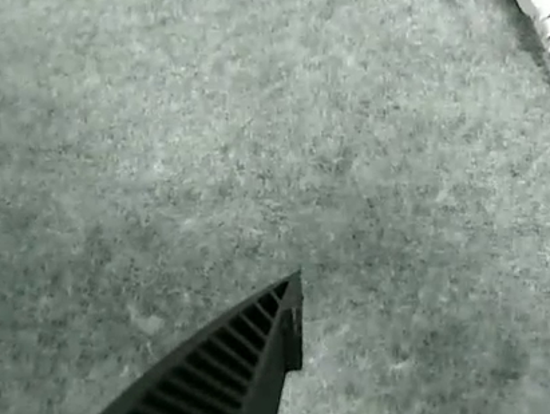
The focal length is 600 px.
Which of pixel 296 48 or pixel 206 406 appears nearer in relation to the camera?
pixel 206 406

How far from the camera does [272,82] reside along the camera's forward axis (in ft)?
0.71

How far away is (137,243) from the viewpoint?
199 mm

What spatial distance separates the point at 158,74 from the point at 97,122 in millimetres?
27

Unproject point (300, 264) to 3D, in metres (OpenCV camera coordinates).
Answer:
(0.008, 0.018, 0.191)

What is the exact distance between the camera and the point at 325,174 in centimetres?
20.3

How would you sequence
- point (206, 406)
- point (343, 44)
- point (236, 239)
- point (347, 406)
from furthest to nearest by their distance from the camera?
point (343, 44) → point (236, 239) → point (347, 406) → point (206, 406)

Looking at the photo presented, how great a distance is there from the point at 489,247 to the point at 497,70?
6.8 centimetres

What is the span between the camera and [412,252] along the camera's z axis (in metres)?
0.19

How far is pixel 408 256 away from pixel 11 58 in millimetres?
158

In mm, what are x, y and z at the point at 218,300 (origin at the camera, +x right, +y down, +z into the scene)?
(-17, 29, 189)

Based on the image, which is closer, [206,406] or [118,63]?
[206,406]

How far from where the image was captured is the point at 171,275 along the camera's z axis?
193mm

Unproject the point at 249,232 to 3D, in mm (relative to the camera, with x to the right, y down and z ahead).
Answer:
(-8, 8, 197)

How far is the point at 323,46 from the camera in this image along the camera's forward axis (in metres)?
0.22

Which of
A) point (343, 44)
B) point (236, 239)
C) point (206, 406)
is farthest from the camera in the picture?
point (343, 44)

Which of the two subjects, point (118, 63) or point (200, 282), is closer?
point (200, 282)

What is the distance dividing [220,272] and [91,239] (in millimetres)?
43

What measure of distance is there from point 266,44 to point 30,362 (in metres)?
0.13

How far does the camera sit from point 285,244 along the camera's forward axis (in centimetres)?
19.4

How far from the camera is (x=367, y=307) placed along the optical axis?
184mm

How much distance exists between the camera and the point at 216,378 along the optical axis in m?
0.10

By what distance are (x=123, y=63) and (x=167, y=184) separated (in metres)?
0.05
